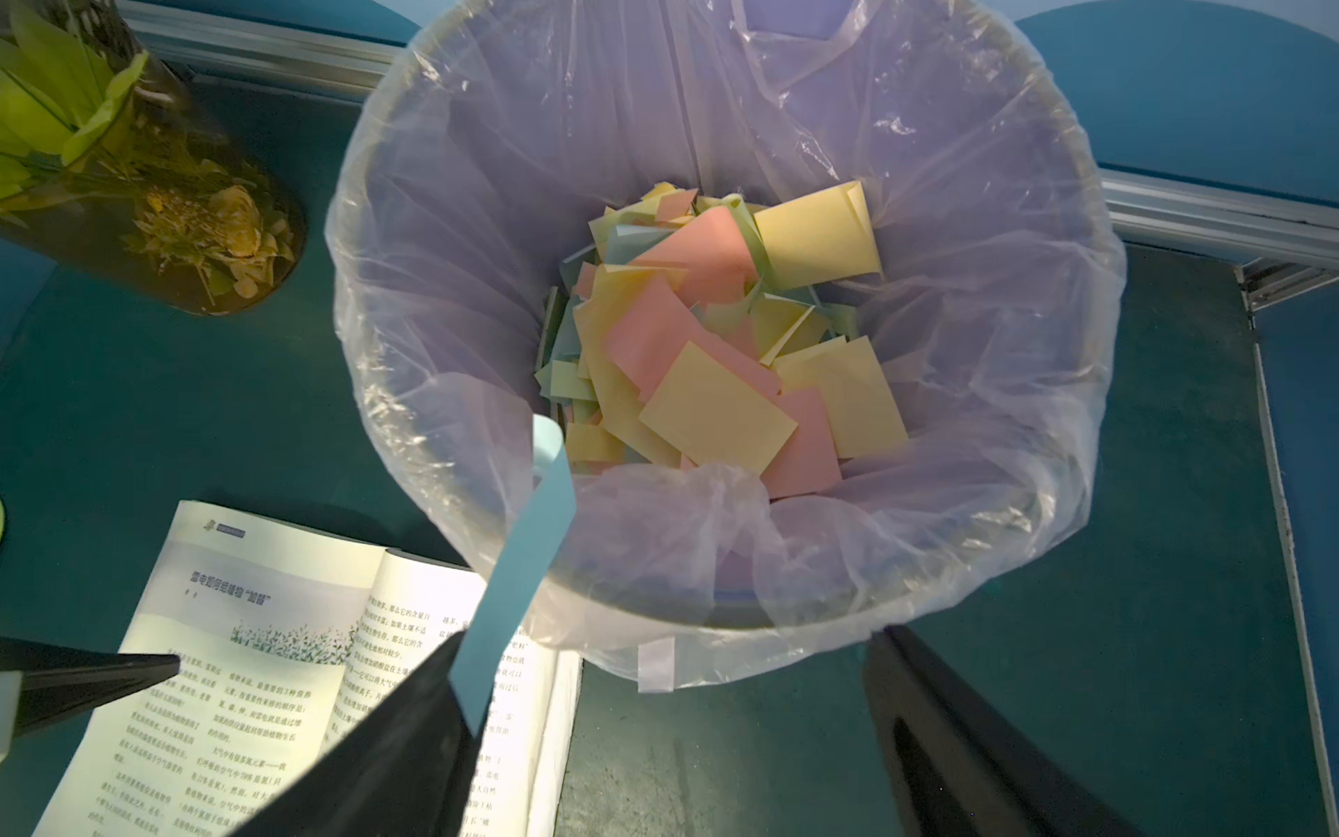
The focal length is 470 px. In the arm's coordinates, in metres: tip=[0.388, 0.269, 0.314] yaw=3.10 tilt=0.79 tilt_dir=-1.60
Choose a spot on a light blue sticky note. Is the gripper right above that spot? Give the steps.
Light blue sticky note: at (476, 687)
Spot straight below the gripper: (672, 651)
Error right in the picture ≈ -0.035 m
Error up in the picture ≈ -0.001 m
Picture right, in the arm's axes = (cos(yaw), sin(yaw)) = (cos(3.10), sin(3.10)) = (-0.999, 0.042)
Picture up, in the arm's axes = (-sin(yaw), cos(yaw)) = (-0.042, -0.999)
Move = error right × picture right + error up × picture up = -0.035 × (-0.999, 0.042) + (-0.001) × (-0.042, -0.999) = (0.035, 0.000) m
New position = tip + move = (0.388, 0.269) + (0.035, 0.000) = (0.423, 0.269) m
Length of the move = √(0.035² + 0.000²) = 0.035 m
Lined up (within 0.02 m)? 0.035 ≥ 0.02, so no
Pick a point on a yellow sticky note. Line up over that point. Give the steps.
Yellow sticky note: at (708, 413)
Spot straight below the gripper: (672, 651)
Error right in the picture ≈ 0.018 m
Error up in the picture ≈ 0.094 m
Picture right, in the arm's axes = (cos(yaw), sin(yaw)) = (cos(3.10), sin(3.10)) = (-0.999, 0.042)
Picture up, in the arm's axes = (-sin(yaw), cos(yaw)) = (-0.042, -0.999)
Move = error right × picture right + error up × picture up = 0.018 × (-0.999, 0.042) + 0.094 × (-0.042, -0.999) = (-0.022, -0.093) m
New position = tip + move = (0.388, 0.269) + (-0.022, -0.093) = (0.366, 0.176) m
Length of the move = √((-0.022)² + (-0.093)²) = 0.096 m
Lined up already (within 0.02 m)? 0.096 ≥ 0.02, so no
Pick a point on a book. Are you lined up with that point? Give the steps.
Book: at (300, 617)
Spot straight below the gripper: (672, 651)
Error right in the picture ≈ -0.287 m
Error up in the picture ≈ -0.015 m (as if seen from straight overhead; perspective puts the point's pixel above the landing spot)
Picture right, in the arm's axes = (cos(yaw), sin(yaw)) = (cos(3.10), sin(3.10)) = (-0.999, 0.042)
Picture up, in the arm's axes = (-sin(yaw), cos(yaw)) = (-0.042, -0.999)
Move = error right × picture right + error up × picture up = -0.287 × (-0.999, 0.042) + (-0.015) × (-0.042, -0.999) = (0.287, 0.003) m
New position = tip + move = (0.388, 0.269) + (0.287, 0.003) = (0.675, 0.272) m
Length of the move = √(0.287² + 0.003²) = 0.287 m
Lined up (within 0.02 m)? 0.287 ≥ 0.02, so no
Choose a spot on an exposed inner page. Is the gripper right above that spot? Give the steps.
Exposed inner page: at (253, 600)
Spot straight below the gripper: (672, 651)
Error right in the picture ≈ -0.329 m
Error up in the picture ≈ -0.005 m (as if seen from straight overhead; perspective puts the point's pixel above the landing spot)
Picture right, in the arm's axes = (cos(yaw), sin(yaw)) = (cos(3.10), sin(3.10)) = (-0.999, 0.042)
Picture up, in the arm's axes = (-sin(yaw), cos(yaw)) = (-0.042, -0.999)
Move = error right × picture right + error up × picture up = -0.329 × (-0.999, 0.042) + (-0.005) × (-0.042, -0.999) = (0.329, -0.009) m
New position = tip + move = (0.388, 0.269) + (0.329, -0.009) = (0.717, 0.260) m
Length of the move = √(0.329² + (-0.009)²) = 0.329 m
Lined up (within 0.02 m)? 0.329 ≥ 0.02, so no
